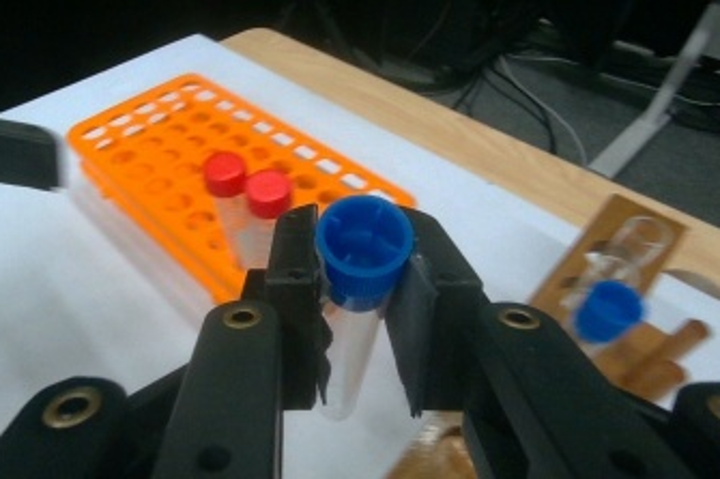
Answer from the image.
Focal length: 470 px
Question: I'd like to know the width of the red cap located at (267, 190). Measure in centimeters. Return JSON.
Answer: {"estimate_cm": 1.8}

Question: How far from the red cap located at (267, 190) is the blue-capped test tube located at (366, 235)? Measure in centimeters. Return JSON.
Answer: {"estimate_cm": 10.7}

